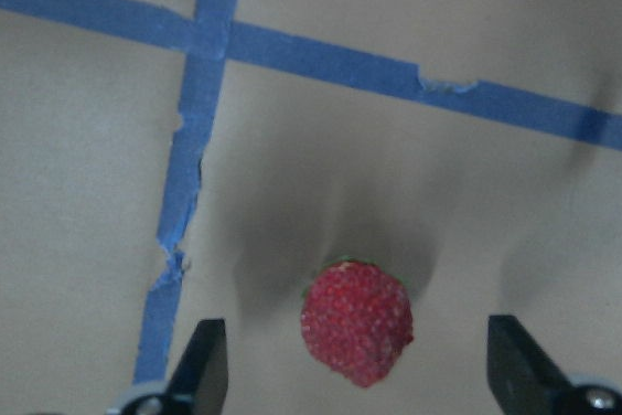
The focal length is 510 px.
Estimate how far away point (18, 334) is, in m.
0.157
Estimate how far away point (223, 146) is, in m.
0.138
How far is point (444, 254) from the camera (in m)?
0.154
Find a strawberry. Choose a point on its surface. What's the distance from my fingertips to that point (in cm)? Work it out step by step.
Where the fingertips would meet: pixel (354, 336), depth ~ 16.0 cm
Strawberry: pixel (356, 315), depth ~ 12.9 cm
Ahead = object depth - fingertip depth = 12.9 - 16.0 = -3.1 cm
Right of the fingertips ~ -0.2 cm
Down from the fingertips ~ -1.7 cm
Total distance = sqrt(ahead**2 + right**2 + down**2) = sqrt((-3.1)**2 + (-0.2)**2 + (-1.7)**2) = 3.5 cm
